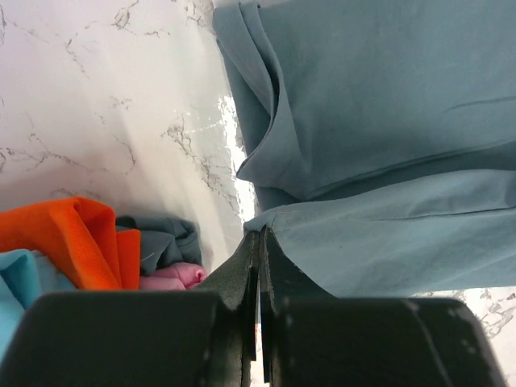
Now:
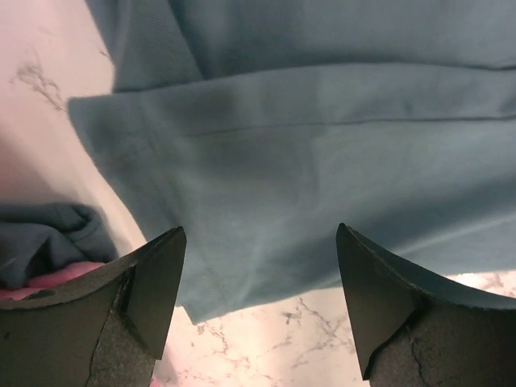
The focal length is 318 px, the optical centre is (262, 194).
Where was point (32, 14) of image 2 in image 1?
[189, 99]
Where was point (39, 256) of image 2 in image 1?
[161, 255]
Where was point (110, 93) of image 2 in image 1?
hidden
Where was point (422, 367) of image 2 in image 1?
on the gripper
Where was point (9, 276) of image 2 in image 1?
[148, 266]
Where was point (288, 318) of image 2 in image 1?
hidden
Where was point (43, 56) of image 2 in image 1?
[188, 122]
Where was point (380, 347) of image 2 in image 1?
on the gripper
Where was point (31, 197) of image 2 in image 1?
[150, 214]
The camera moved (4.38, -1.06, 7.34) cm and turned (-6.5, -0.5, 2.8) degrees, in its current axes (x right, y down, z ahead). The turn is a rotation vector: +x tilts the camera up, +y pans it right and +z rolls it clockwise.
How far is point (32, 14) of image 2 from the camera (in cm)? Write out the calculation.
Same point in image 1: (189, 99)
Lens distortion: small
Without the rotation = (189, 99) rotated by (6.5, 0.5, -2.8) degrees = (183, 62)
Disparity in x = 183 - 32 = 151 px
Pixels from centre = 183 - 262 = -79 px
Depth = (focal length * move right - pixels from centre * move ahead) / disparity = (318 * 4.38 - (-79) * 7.34) / 151 = (1392.84 - (-579.86)) / 151 = 1972.7 / 151 = 13.1 cm
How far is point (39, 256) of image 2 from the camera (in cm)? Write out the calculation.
Same point in image 1: (161, 255)
Lens distortion: small
Without the rotation = (161, 255) rotated by (6.5, 0.5, -2.8) degrees = (168, 223)
Disparity in x = 168 - 39 = 129 px
Pixels from centre = 168 - 262 = -94 px
Depth = (focal length * move right - pixels from centre * move ahead) / disparity = (318 * 4.38 - (-94) * 7.34) / 129 = (1392.84 - (-689.96)) / 129 = 2082.8 / 129 = 16.1 cm
